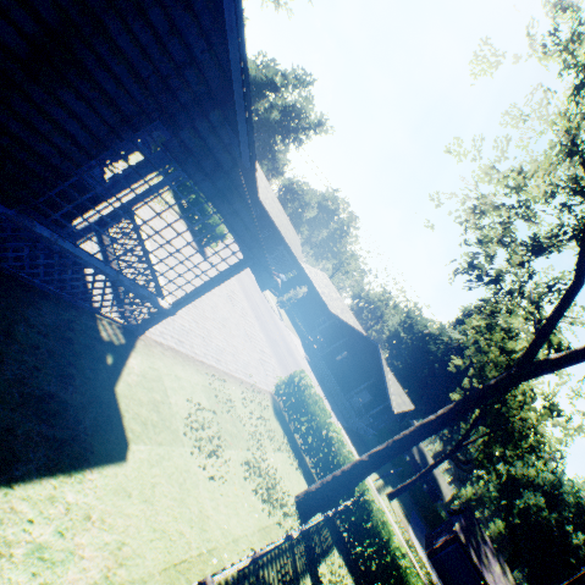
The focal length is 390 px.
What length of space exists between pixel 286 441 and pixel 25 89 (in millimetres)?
14560

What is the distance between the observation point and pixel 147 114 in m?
5.64

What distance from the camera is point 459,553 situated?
3555 centimetres

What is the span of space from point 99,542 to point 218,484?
398 centimetres

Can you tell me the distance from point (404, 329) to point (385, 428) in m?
15.1

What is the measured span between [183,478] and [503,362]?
32897 millimetres

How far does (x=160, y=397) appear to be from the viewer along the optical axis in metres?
9.15

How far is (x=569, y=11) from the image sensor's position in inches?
509

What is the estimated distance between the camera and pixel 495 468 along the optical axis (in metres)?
34.2

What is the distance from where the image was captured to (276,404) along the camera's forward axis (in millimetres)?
18105

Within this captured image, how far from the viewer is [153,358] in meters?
9.88

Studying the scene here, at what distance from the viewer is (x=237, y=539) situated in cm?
876

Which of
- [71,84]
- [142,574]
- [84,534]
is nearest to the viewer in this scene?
[71,84]

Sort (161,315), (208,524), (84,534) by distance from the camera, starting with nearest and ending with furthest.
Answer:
(84,534) → (208,524) → (161,315)

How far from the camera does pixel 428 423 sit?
12786mm

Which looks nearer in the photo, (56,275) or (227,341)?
(56,275)

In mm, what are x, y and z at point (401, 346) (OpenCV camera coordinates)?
(18552, 8955, 65842)

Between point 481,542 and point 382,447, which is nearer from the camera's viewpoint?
point 382,447

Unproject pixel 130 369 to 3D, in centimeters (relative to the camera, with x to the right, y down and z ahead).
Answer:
(-345, 162, 865)

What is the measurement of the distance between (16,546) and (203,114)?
20.8ft

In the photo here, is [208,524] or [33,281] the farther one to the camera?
[208,524]

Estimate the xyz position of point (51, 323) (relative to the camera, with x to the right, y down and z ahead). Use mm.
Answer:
(-4237, 519, 7185)

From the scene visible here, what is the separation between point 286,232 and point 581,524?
2612 inches
